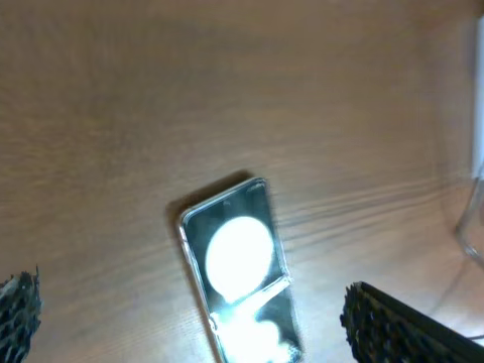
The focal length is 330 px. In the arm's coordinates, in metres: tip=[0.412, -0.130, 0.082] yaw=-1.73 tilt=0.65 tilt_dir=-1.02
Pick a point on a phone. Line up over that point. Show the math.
Phone: pixel (232, 246)
Going straight down, the gripper lands at: (105, 232)
Offset right in the image ≈ 0.085 m
Offset up in the image ≈ -0.016 m
Image right, in the arm's axes = (cos(yaw), sin(yaw)) = (cos(-1.73), sin(-1.73)) = (-0.159, -0.987)
Image up, in the arm's axes = (-sin(yaw), cos(yaw)) = (0.987, -0.159)
Move = offset right × image right + offset up × image up = 0.085 × (-0.159, -0.987) + (-0.016) × (0.987, -0.159) = (-0.029, -0.081) m
New position = tip + move = (0.412, -0.130) + (-0.029, -0.081) = (0.383, -0.211) m
Distance to move = √((-0.029)² + (-0.081)²) = 0.086 m
Already lined up (within 0.02 m)? 0.086 ≥ 0.02, so no
